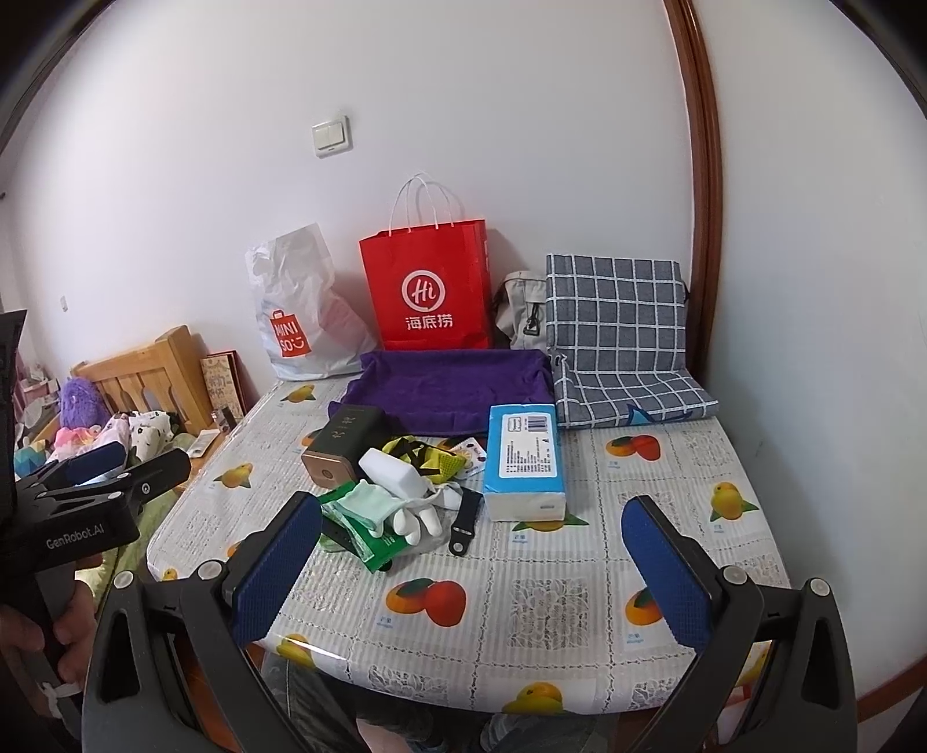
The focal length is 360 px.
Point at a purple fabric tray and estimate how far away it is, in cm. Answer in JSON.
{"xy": [442, 393], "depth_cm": 64.1}
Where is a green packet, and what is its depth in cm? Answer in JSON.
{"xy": [375, 552], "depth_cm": 35.1}
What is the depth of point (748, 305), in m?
0.527
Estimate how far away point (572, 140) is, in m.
0.577
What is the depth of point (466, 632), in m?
0.290
